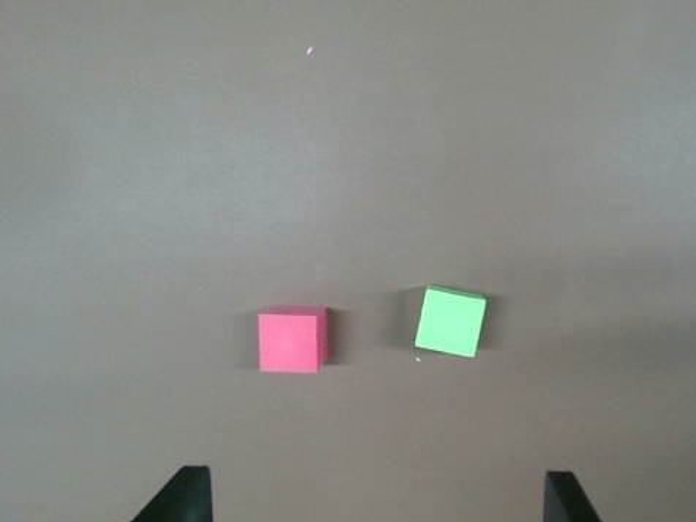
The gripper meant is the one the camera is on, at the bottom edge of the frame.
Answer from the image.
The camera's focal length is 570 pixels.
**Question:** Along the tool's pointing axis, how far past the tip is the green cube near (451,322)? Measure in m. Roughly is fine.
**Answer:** Approx. 0.40m

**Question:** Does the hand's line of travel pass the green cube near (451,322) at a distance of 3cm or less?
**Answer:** No

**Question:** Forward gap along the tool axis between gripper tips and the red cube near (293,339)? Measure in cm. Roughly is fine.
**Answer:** Approx. 41cm

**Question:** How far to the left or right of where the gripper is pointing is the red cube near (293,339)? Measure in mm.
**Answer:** 112mm left

